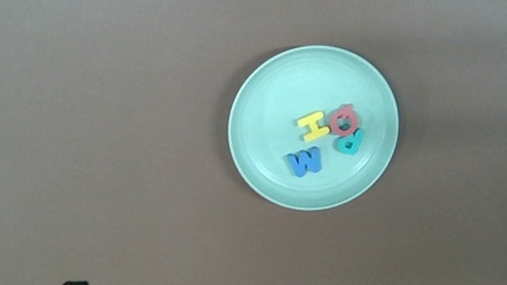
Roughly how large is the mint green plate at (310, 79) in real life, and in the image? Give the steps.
Real size ~ 19.9 cm
Opposite edges: (228, 128), (397, 128)
Apparent size = 397 - 228 = 169 px
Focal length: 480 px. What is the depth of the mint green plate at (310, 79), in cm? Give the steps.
Distance from the camera = focal length * real size / apparent size = 480 * 19.9 / 169 = 56.5 cm
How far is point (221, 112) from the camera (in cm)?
57.3
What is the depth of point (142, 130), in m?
0.574
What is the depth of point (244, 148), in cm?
57.6
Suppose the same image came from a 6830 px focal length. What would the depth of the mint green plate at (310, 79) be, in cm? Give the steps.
Distance from the camera = focal length * real size / apparent size = 6830 * 19.9 / 169 = 804.2 cm
